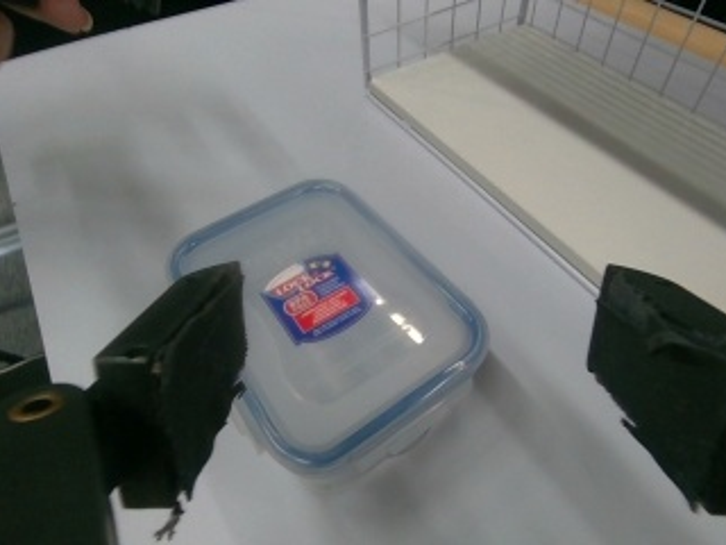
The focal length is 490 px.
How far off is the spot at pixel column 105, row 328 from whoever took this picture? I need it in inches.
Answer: 9.8 inches
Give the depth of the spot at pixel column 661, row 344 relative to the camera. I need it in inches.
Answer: 3.0 inches
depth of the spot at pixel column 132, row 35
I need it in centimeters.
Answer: 45.2 centimeters
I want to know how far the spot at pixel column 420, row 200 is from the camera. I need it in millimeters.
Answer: 300 millimeters
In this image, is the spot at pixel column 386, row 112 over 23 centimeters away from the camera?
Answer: yes
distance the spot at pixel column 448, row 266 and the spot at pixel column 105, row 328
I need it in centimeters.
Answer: 18.0 centimeters
